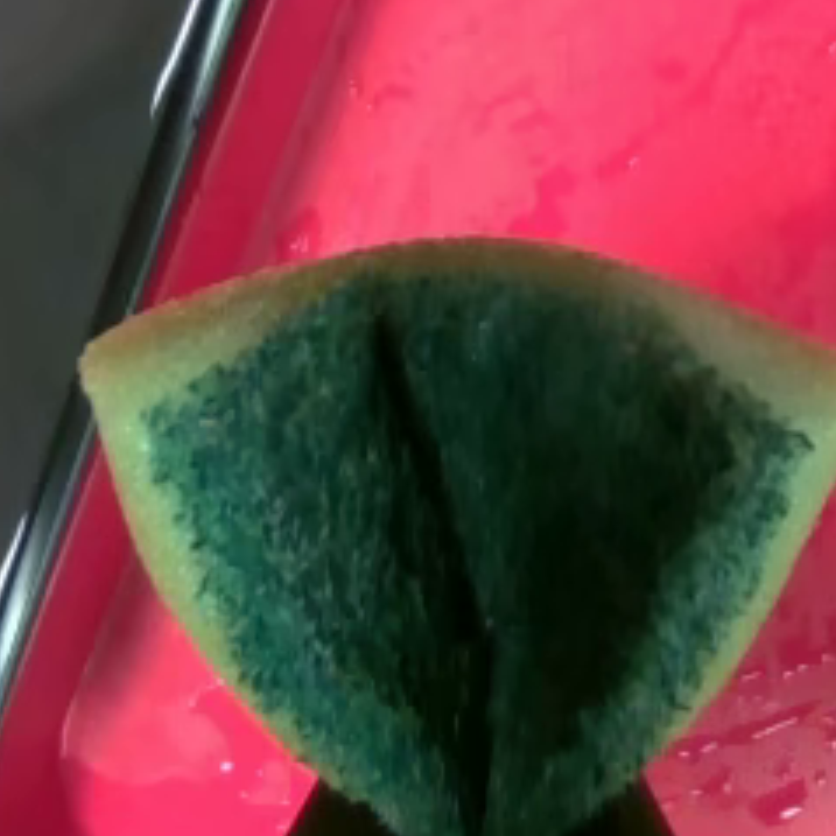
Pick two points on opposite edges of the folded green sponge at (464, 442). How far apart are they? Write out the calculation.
True span ~ 4.0 cm
Edges: (250, 704), (612, 263)
Span in the image = sqrt((612 - 250)**2 + (704 - 263)**2) = 571 px
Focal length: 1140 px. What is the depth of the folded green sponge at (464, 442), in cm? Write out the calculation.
Depth = focal length * true span / span in the image = 1140 * 4.0 / 571 = 8.0 cm
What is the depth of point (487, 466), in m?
0.081
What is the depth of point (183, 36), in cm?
18.1
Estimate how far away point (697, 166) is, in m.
0.201
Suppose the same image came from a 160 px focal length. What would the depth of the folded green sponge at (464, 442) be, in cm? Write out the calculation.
Depth = focal length * true span / span in the image = 160 * 4.0 / 571 = 1.1 cm
